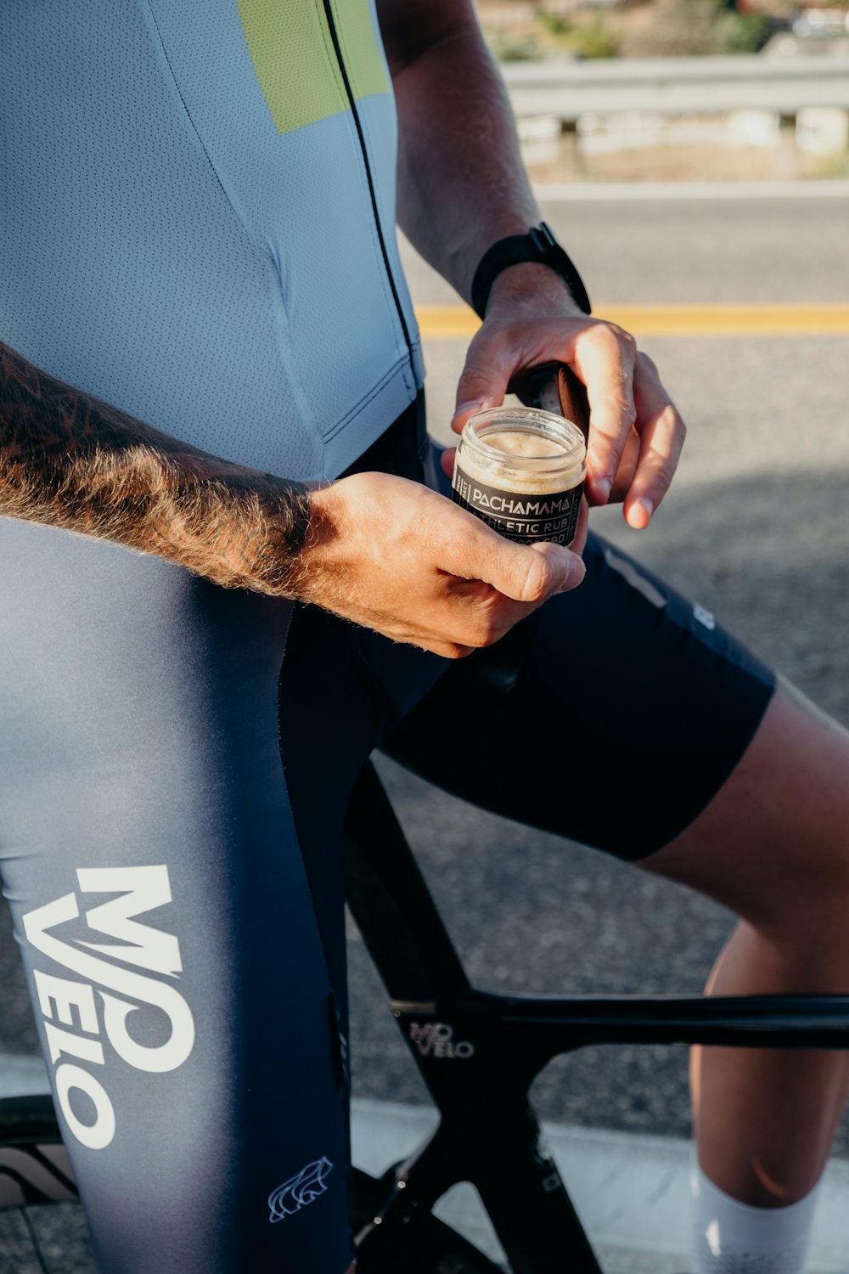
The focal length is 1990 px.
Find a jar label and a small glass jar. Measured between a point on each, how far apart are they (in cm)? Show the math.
Jar label: at (520, 510), depth ≈ 96.7 cm
Small glass jar: at (522, 473), depth ≈ 96.3 cm
Offset across the image ≈ 1.8 cm
Depth offset = 96.7 − 96.3 = 0.4 cm
Distance = √(offset across the image² + depth offset²) = √(1.8² + 0.4²) = 1.8 cm
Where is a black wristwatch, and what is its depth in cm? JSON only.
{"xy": [520, 254], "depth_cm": 119.2}
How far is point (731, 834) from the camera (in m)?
1.191
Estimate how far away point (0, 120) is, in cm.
94.2
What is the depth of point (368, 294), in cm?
108.8
